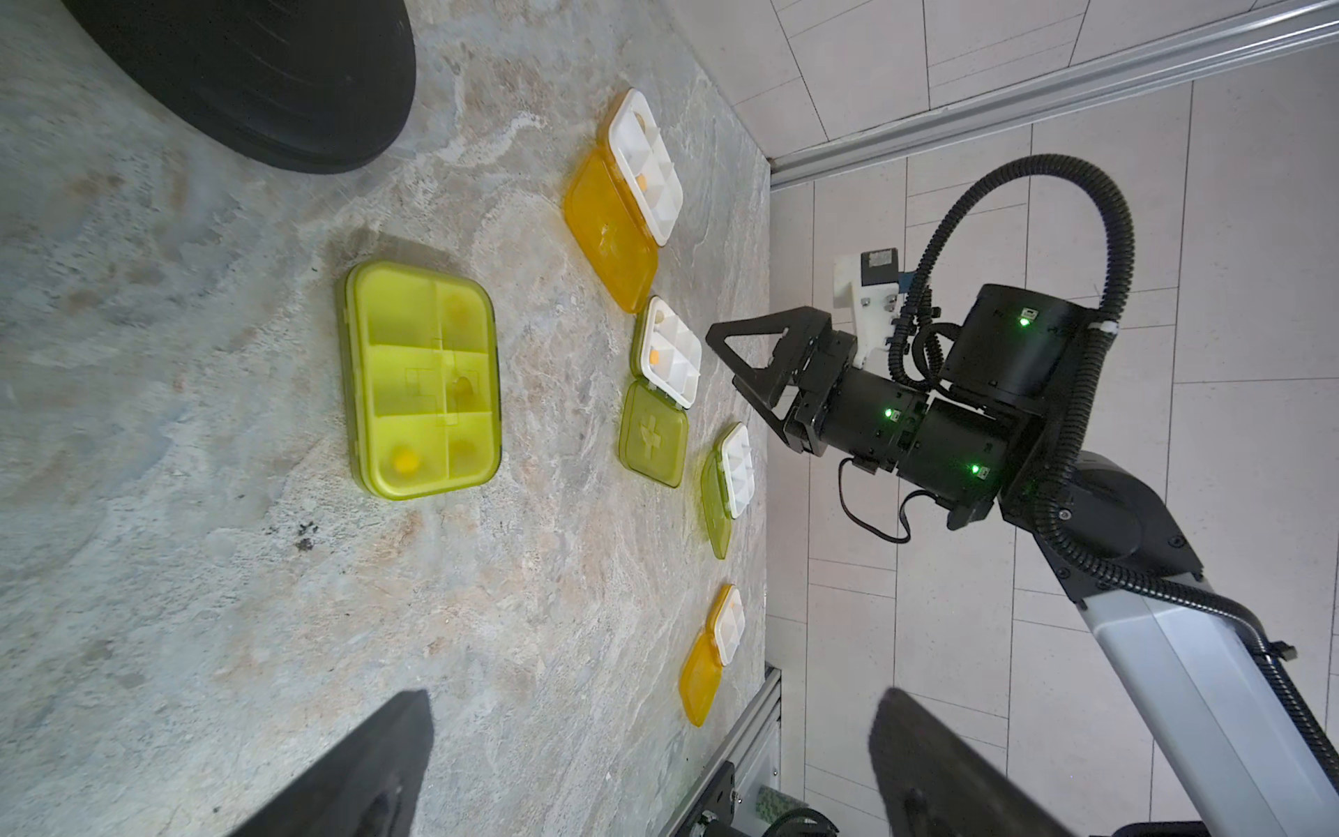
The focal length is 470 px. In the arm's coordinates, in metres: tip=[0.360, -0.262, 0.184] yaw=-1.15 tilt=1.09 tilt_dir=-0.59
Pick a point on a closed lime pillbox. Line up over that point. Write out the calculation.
Closed lime pillbox: at (423, 381)
Where the gripper would land: (288, 585)
Offset right in the picture: about 0.041 m
Offset up in the picture: about 0.076 m
Picture right, in the arm's axes = (cos(yaw), sin(yaw)) = (cos(-1.15), sin(-1.15)) = (0.408, -0.913)
Picture up, in the arm's axes = (-sin(yaw), cos(yaw)) = (0.913, 0.408)
Move = offset right * picture right + offset up * picture up = 0.041 * (0.408, -0.913) + 0.076 * (0.913, 0.408) = (0.086, -0.006) m
New position = tip + move = (0.360, -0.262) + (0.086, -0.006) = (0.446, -0.268) m
Distance to move = sqrt(0.086^2 + (-0.006)^2) = 0.086 m
Already lined up (within 0.02 m)? 0.086 >= 0.02, so no
